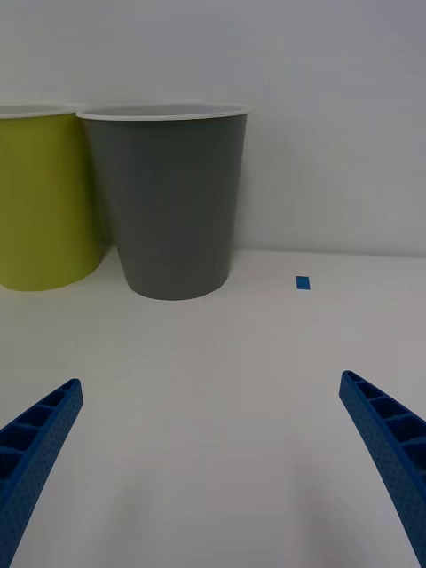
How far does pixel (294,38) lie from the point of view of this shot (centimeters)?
45.6 centimetres
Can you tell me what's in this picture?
Two cup-shaped containers, one yellow-green and one dark gray, stand on a white surface against a pale wall near a small blue square, with two blue gripper fingers in the foreground.
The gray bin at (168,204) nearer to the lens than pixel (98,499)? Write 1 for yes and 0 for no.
0
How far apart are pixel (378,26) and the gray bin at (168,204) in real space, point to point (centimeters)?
35.6 centimetres
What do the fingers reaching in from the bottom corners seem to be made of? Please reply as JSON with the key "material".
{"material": "plastic"}
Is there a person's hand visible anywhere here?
No, there is no hand in view.
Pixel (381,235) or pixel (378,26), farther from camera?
Pixel (381,235)
